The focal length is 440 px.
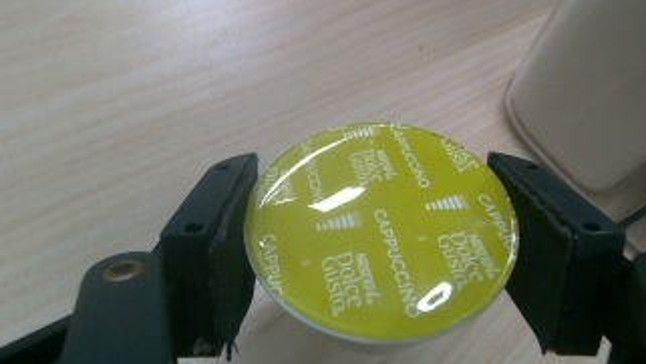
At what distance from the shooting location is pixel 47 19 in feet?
0.632

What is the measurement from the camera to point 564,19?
0.522 ft

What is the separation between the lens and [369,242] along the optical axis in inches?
3.08

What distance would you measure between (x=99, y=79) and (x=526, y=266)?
0.568 feet

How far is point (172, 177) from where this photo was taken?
160 millimetres

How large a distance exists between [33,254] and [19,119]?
5.8 cm

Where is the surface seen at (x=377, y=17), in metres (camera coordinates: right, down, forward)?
(0.029, -0.088, 0.227)

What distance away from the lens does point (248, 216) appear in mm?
85

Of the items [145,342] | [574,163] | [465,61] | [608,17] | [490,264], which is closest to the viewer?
[145,342]

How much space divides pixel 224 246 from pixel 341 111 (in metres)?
0.123

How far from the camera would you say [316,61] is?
20.3 cm

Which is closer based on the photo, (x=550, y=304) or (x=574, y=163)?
(x=550, y=304)

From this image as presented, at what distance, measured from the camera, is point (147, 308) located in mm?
59

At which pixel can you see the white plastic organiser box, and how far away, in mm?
(638,49), 139 mm

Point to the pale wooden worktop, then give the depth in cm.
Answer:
(107, 39), 19.1 cm

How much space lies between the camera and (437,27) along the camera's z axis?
0.230 metres

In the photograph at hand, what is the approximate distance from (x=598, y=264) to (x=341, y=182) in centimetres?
4.6

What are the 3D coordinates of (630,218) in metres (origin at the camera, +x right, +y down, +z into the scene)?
(0.116, 0.014, 0.162)

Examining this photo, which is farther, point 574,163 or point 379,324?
point 574,163
